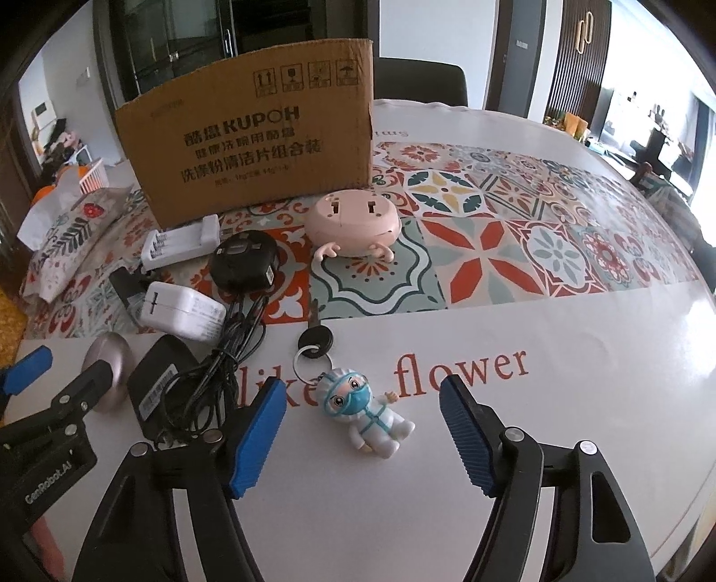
The estimated depth of the point at (237, 331) from the camera is 15 centimeters.
The camera is separated from the point at (319, 469) by 12 centimeters.
Along the camera's viewing axis, the point at (581, 355) is 15 centimeters out.
Relative to the camera, the point at (167, 194) sits at a depth of 20 centimeters.
Seen from the camera, the point at (579, 410) lies at a depth of 13 centimeters.
The camera is separated from the point at (452, 262) by 20 centimeters.
